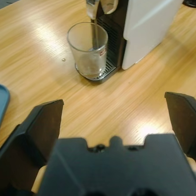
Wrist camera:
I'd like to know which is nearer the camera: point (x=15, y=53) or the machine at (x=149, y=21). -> the machine at (x=149, y=21)
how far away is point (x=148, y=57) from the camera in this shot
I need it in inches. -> roughly 14.7 in
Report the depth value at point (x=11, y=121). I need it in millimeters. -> roughly 295 mm
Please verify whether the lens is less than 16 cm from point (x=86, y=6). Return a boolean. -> false
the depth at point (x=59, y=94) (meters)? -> roughly 0.322 m
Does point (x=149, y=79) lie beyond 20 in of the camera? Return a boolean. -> false
